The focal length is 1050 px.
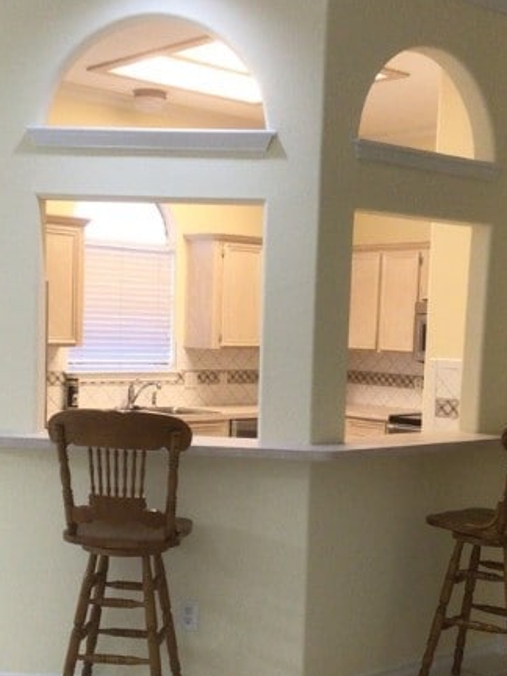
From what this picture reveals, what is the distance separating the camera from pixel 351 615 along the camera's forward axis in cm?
399

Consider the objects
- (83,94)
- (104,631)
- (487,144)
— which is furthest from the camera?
(83,94)

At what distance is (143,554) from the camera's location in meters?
3.40

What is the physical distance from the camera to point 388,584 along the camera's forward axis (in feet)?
13.5

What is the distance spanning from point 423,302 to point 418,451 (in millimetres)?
2817

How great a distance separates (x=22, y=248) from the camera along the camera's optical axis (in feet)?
12.8

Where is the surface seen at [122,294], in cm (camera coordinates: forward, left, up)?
(687, 85, 28)

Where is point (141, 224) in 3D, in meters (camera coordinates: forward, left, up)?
(7.01, 0.74, 0.74)

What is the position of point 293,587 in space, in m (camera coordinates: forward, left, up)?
(3.83, -0.15, -0.92)

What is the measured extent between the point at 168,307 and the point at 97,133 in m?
3.28

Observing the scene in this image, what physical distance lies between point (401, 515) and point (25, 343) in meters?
1.61

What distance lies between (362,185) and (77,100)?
298 cm

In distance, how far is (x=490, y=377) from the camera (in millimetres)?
4490

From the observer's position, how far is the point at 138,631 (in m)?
3.57

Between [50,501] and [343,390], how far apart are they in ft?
3.85

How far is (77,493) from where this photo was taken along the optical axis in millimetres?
3921

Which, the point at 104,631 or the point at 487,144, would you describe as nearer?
the point at 104,631

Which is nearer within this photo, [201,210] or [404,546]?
[404,546]

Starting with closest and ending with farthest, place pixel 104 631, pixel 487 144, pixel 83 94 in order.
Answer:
pixel 104 631 < pixel 487 144 < pixel 83 94

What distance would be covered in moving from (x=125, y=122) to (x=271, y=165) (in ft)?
10.0

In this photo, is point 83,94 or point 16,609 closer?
point 16,609

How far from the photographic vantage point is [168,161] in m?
3.86

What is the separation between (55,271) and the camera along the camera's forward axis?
605 cm
